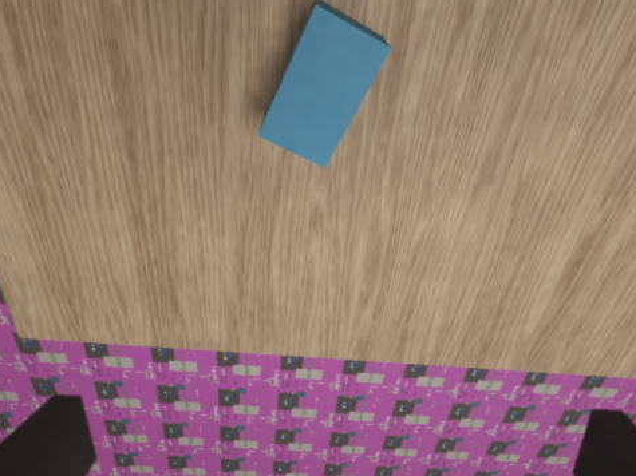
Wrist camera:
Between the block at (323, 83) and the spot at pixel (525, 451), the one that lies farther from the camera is the spot at pixel (525, 451).
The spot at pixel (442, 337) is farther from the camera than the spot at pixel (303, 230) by 7.1 cm.
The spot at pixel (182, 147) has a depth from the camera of 38.4 cm.
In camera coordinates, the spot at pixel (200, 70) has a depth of 35.2 cm.
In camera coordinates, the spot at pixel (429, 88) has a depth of 35.8 cm.
